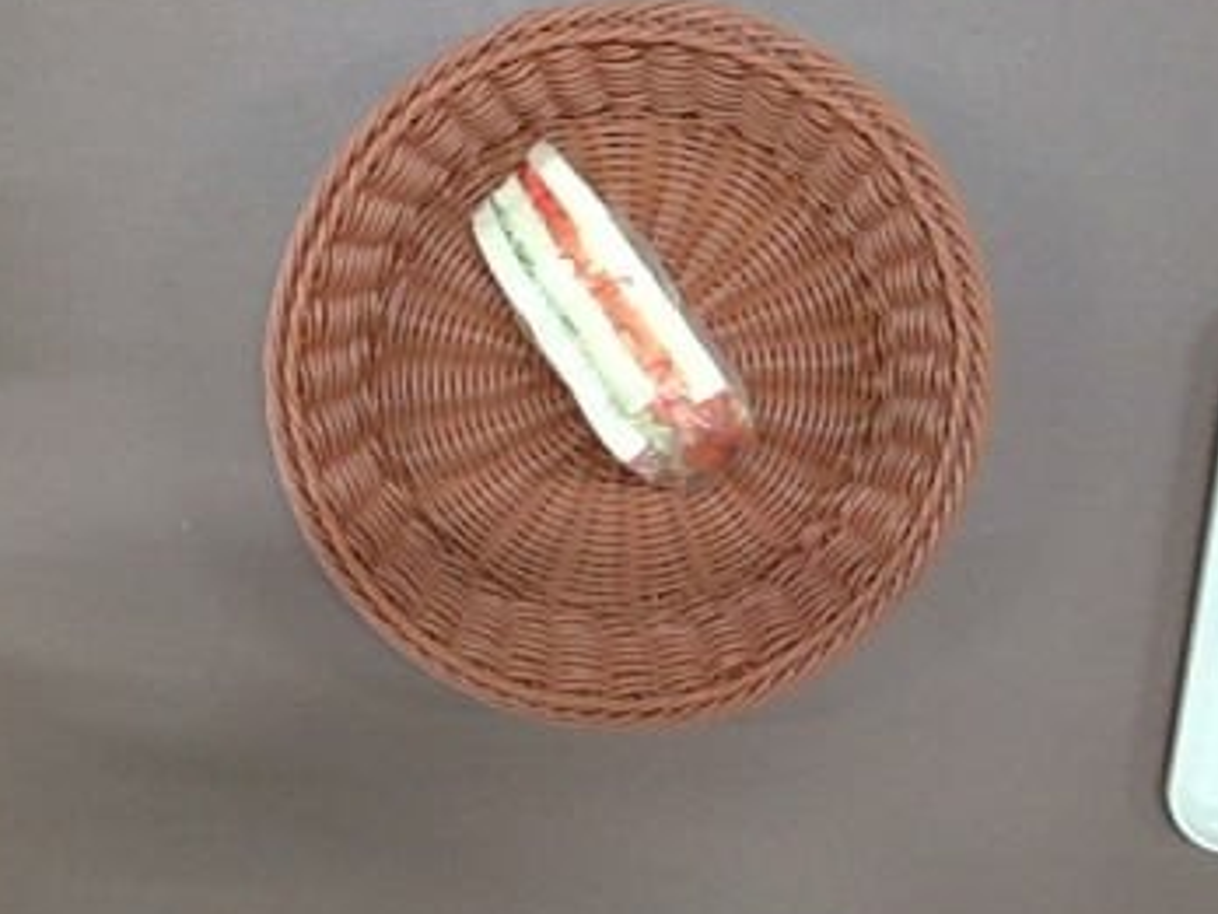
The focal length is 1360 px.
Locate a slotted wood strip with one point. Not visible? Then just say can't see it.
can't see it
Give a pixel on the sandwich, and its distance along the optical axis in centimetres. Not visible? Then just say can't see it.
(607, 320), 49.7cm
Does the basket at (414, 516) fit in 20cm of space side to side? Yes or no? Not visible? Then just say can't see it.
No.
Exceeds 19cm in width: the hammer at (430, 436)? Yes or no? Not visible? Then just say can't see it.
can't see it
